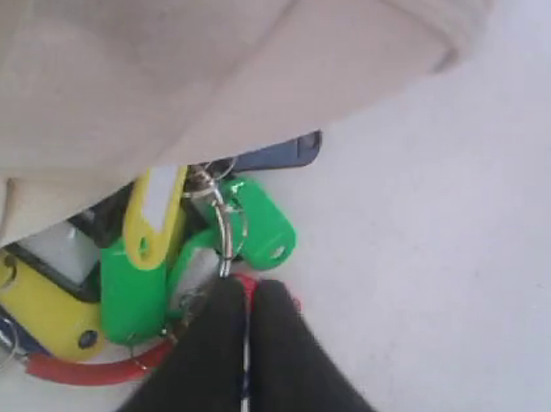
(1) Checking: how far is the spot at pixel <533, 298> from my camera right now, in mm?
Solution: about 320 mm
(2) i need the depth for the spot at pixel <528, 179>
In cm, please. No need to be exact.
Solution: about 30 cm
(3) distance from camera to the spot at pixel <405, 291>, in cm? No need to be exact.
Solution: about 28 cm
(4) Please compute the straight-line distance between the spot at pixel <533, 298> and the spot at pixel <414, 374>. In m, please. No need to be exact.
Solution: about 0.07 m
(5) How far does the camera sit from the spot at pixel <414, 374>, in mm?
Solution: about 299 mm
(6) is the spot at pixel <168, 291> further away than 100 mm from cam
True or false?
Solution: true
